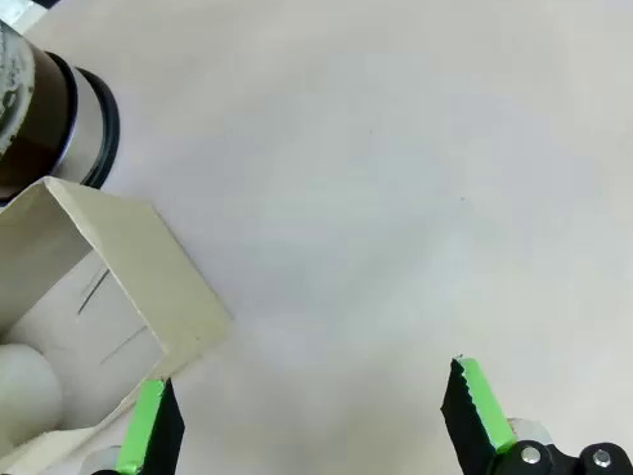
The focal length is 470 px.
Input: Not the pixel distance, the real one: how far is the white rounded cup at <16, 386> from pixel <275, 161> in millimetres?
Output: 187 mm.
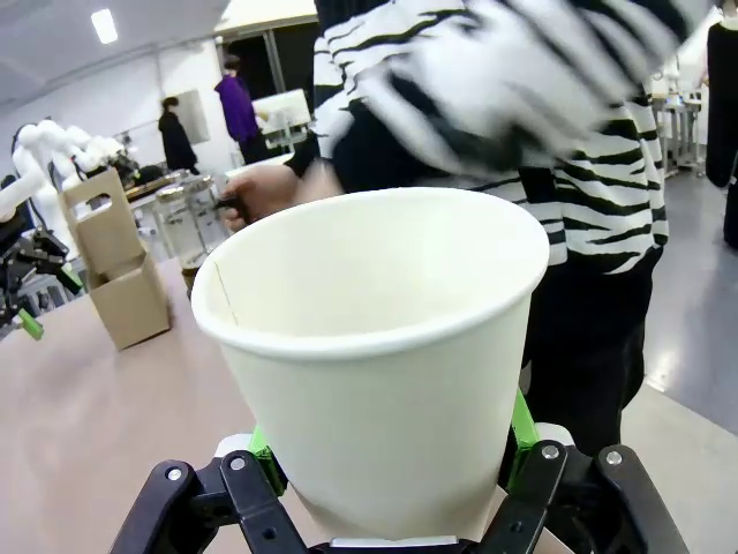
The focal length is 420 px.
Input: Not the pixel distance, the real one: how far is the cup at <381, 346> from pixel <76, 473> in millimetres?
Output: 394 mm.
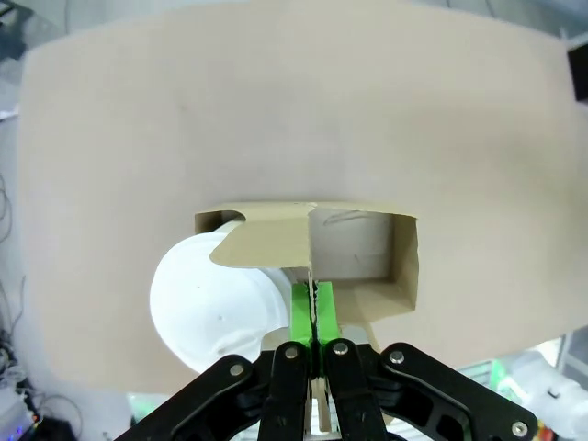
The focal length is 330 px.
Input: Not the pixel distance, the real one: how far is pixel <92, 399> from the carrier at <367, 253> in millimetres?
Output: 1676 mm.
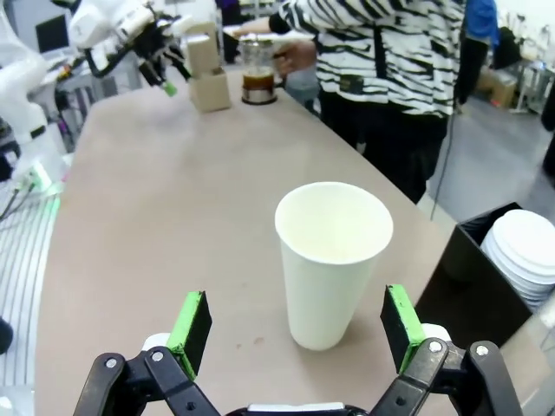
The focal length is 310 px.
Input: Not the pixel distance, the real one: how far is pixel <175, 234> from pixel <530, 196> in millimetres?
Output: 2627 mm.
